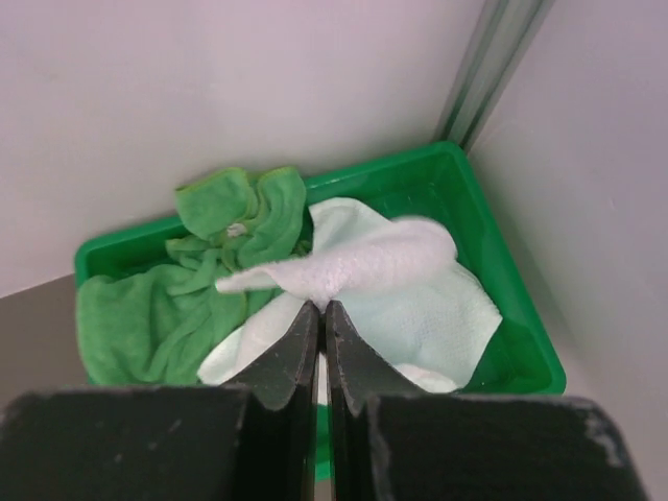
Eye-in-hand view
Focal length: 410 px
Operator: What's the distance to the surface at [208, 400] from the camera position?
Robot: Roughly 3.3 centimetres.
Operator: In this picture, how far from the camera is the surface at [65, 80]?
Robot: Roughly 21.8 centimetres.
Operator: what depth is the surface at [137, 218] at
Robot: Approximately 36.9 centimetres.
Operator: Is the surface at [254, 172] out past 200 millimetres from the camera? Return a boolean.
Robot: true
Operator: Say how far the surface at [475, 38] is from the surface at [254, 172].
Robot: That's roughly 20.7 centimetres.
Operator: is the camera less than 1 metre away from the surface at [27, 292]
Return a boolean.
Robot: true
